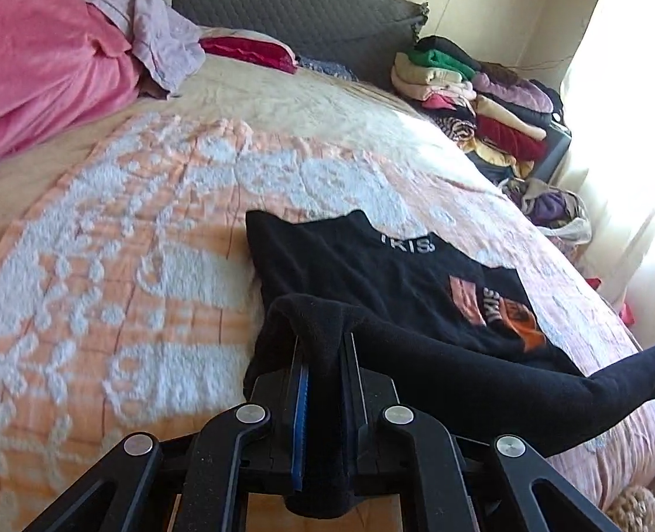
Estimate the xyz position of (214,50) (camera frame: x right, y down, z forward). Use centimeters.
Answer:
(-49.0, -93.7, 131.7)

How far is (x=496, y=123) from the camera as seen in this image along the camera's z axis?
1691 mm

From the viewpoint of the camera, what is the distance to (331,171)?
2.036 ft

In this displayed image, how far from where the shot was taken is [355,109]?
114.4cm

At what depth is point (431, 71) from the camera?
5.388 ft

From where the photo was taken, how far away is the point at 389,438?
2.77 inches

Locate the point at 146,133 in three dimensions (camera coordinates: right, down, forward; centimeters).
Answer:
(-29.5, -21.6, 50.9)

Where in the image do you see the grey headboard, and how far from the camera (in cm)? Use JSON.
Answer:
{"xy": [263, 3], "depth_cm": 159.0}

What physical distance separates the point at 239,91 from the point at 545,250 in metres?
0.910

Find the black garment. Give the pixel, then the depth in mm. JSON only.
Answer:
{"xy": [381, 284], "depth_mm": 368}

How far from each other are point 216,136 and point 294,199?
0.198 meters

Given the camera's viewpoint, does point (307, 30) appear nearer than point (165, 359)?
No

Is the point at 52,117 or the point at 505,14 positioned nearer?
the point at 52,117

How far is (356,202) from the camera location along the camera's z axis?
1.811 feet

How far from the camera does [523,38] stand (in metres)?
2.118

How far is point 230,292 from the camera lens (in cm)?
31.5

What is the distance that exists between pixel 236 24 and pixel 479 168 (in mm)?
1553

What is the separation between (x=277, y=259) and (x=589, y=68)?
233.2 centimetres

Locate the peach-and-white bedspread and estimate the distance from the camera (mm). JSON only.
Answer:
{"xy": [117, 295], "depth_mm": 264}

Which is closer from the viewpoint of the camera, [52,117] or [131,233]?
[131,233]
